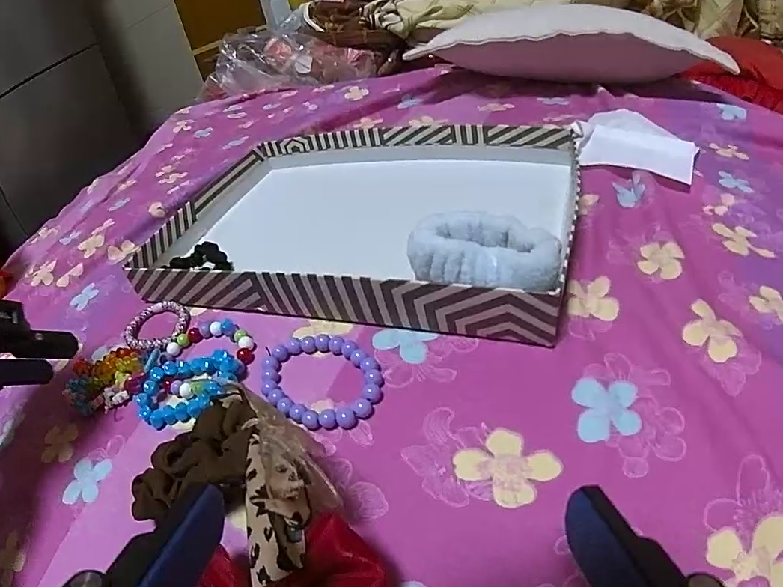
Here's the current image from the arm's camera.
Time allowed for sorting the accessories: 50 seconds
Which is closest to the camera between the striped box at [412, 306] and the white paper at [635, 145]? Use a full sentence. Out of the striped box at [412, 306] and the white paper at [635, 145], closest to the camera is the striped box.
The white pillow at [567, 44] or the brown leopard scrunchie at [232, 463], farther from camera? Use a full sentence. Ranking the white pillow at [567, 44] and the brown leopard scrunchie at [232, 463] by depth, the farther comes out as the white pillow.
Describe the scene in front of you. A shallow striped box sits on a pinkish-purple flowered bedspread, holding a pale blue fluffy band and a small black item. Beaded bracelets and fabric hair accessories lie in front of it. A pale pillow and some clear plastic packaging are at the back.
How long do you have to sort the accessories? 50 seconds
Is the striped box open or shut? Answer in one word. Open
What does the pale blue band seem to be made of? It seems to be made of soft, fluffy fabric like towelling.
